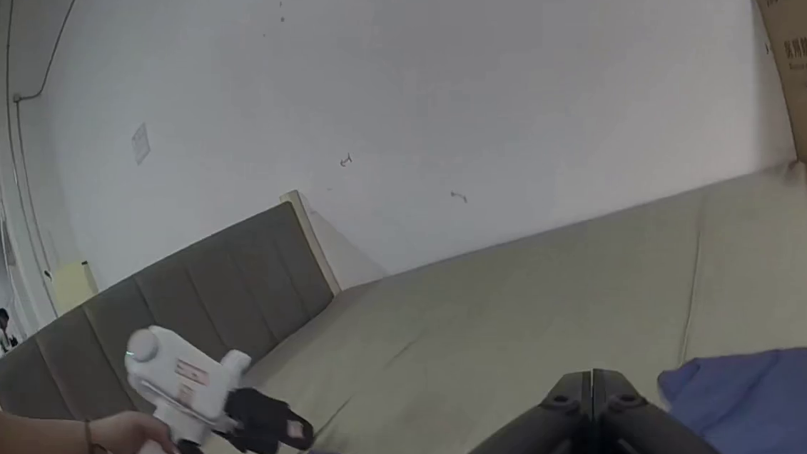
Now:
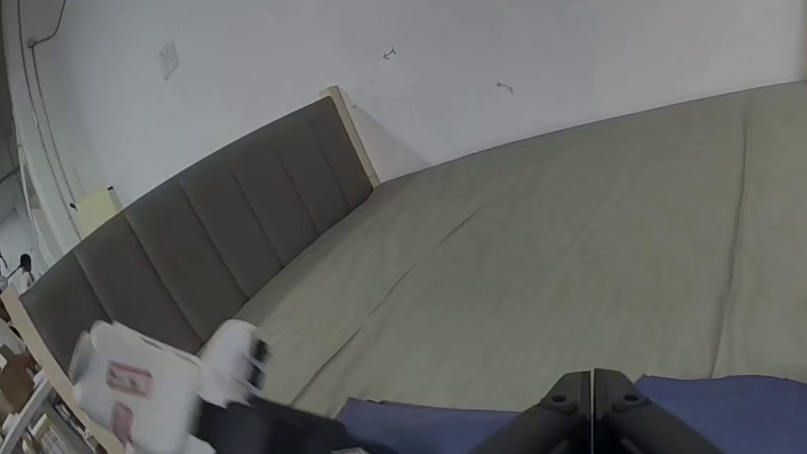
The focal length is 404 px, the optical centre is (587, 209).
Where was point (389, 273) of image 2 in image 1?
[333, 398]
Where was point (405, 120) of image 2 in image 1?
[364, 228]
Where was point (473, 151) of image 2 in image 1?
[431, 261]
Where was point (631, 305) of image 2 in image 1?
out of view
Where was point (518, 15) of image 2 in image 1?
[469, 122]
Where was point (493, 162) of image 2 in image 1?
[447, 275]
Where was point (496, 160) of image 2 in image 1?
[451, 273]
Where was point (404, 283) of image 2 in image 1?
[346, 411]
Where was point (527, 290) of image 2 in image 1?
[459, 432]
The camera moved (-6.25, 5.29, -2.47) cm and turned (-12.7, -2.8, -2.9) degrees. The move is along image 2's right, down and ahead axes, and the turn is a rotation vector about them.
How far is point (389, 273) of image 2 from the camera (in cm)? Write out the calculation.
In image 1: (333, 398)
Lens distortion: too large to triangulate
Depth by eye ≈ 63.3 cm
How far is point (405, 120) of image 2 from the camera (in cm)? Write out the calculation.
In image 1: (364, 228)
Lens distortion: too large to triangulate
Depth by eye ≈ 121.1 cm
